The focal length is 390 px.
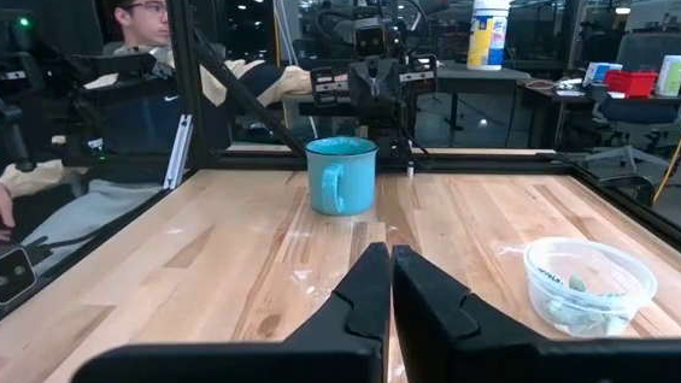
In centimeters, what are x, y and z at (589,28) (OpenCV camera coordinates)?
(215.2, -140.8, 323.0)

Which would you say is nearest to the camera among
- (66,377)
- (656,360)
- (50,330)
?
(656,360)

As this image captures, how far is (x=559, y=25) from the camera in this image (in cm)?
312.5

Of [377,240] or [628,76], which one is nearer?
[377,240]

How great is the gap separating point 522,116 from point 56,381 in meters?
3.26

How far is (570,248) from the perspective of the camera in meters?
0.38

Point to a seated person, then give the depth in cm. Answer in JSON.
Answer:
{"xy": [146, 106], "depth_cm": 83.4}

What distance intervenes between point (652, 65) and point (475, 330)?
3.56 m

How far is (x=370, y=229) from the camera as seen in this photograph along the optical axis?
53.0 centimetres

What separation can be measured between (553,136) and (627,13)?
1284 millimetres

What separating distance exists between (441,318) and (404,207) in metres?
0.54

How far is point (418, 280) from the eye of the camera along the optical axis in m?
0.08

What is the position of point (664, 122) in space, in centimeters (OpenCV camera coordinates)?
(207.9, -44.4, 237.7)

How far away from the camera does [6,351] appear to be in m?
0.33

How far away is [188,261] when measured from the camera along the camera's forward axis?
462 mm

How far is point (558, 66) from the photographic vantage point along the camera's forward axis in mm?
3136

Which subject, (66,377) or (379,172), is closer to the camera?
(66,377)

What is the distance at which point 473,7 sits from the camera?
1.25m
